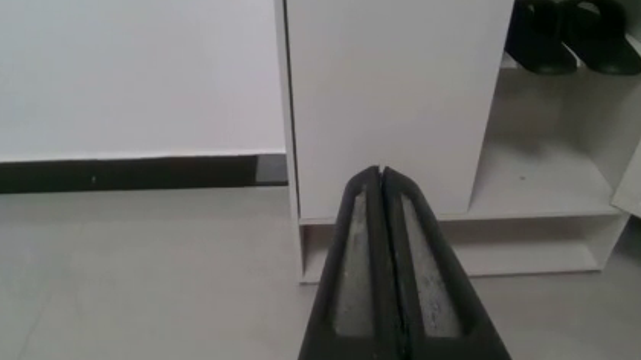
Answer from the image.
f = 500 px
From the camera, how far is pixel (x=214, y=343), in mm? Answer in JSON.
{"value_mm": 721}
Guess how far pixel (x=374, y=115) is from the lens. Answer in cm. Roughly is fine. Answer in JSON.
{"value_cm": 60}
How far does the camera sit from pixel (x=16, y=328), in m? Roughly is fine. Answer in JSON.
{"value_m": 0.76}
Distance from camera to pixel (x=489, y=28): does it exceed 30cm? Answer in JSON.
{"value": true}
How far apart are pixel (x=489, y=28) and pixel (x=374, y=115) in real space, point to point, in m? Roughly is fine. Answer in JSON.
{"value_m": 0.16}
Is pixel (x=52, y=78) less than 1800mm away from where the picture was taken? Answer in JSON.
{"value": true}
